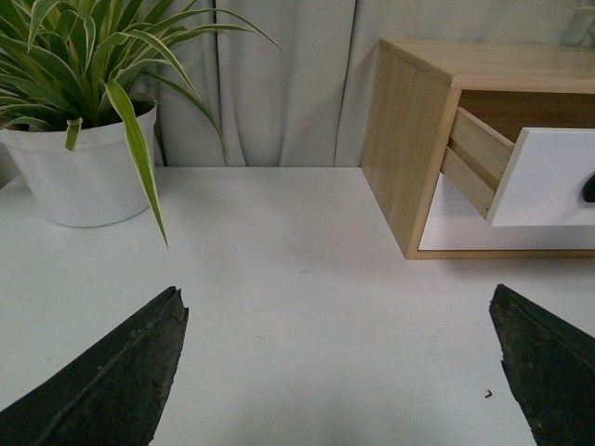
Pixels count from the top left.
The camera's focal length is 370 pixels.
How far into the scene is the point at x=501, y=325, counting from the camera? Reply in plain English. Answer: The camera sees the point at x=501, y=325 at a depth of 9.4 cm.
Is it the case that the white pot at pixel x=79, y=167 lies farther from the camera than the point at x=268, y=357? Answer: Yes
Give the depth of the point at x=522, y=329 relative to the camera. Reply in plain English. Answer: The distance between the lens and the point at x=522, y=329 is 8.5 cm.
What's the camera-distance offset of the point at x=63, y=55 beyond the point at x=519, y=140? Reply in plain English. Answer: Along the depth axis, the point at x=63, y=55 lies beyond the point at x=519, y=140 by 9.5 cm.
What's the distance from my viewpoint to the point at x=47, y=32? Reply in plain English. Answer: The point at x=47, y=32 is at a depth of 33.9 cm.
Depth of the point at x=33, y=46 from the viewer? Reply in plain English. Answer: The point at x=33, y=46 lies at roughly 32.1 cm from the camera.
